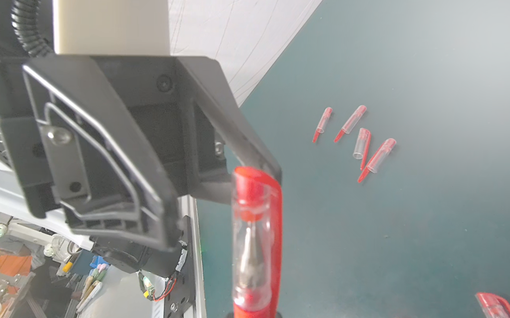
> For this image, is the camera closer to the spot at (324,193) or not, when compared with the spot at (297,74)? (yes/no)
Yes.
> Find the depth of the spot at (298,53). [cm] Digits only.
57.1
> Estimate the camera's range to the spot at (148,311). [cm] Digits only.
45.0
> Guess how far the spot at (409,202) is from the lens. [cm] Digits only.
23.2
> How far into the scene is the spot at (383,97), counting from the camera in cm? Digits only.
32.5
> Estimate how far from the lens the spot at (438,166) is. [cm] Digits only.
23.2
